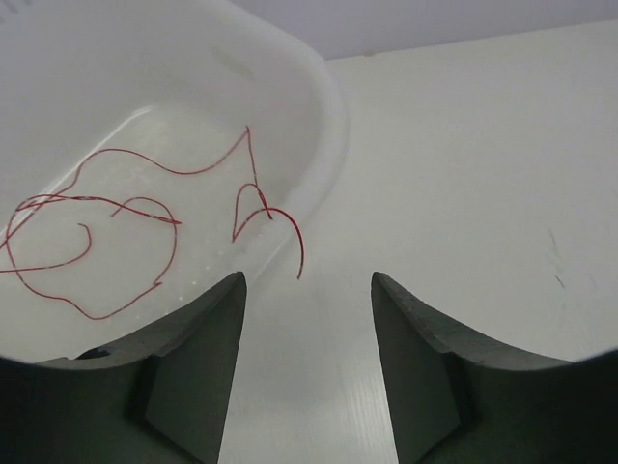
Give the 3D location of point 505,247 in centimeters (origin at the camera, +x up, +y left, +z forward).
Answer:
(-0.7, -19.6, 34.8)

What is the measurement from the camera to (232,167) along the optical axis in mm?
382

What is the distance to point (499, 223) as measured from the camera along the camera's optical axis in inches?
14.01

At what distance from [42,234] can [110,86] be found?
0.15 metres

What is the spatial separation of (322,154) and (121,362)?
0.576 feet

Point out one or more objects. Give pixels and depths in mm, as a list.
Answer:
- white bin [327,107]: 230 mm

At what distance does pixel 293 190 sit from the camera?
218 mm

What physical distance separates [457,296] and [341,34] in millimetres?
291

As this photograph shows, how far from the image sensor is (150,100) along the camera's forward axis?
1.278 ft

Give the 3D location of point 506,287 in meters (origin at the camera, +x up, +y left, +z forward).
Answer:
(-0.043, -0.190, 0.336)

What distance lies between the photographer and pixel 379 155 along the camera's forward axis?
38.4 cm

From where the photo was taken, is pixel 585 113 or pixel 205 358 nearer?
pixel 205 358

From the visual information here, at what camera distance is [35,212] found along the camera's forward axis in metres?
0.36

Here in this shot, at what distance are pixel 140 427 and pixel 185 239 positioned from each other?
309 mm

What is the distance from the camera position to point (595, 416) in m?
0.04

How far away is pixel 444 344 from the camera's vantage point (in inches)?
3.06
